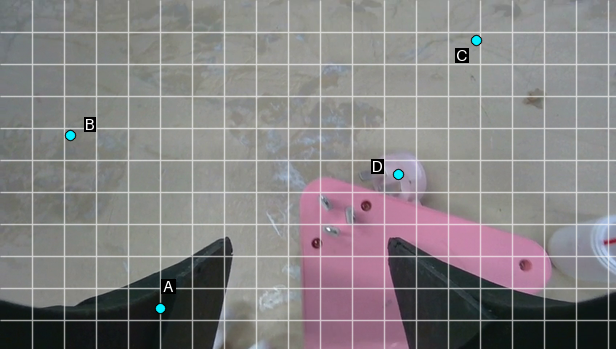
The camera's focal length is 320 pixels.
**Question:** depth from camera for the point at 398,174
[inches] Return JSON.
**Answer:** {"value_in": 9.2}

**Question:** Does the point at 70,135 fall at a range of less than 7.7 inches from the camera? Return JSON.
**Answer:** {"value": false}

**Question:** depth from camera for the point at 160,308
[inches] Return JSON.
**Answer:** {"value_in": 3.0}

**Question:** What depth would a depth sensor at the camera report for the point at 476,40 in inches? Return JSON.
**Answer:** {"value_in": 10.4}

